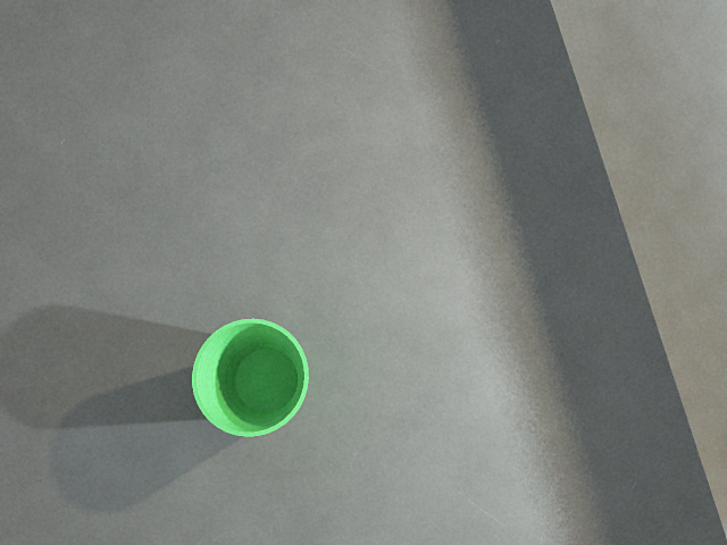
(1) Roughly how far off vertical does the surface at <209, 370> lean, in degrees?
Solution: 9°
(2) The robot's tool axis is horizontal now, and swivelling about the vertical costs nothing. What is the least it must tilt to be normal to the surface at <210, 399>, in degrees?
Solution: 9°
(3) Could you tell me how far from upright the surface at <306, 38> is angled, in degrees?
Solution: 90°
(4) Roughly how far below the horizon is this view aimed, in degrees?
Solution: 79°
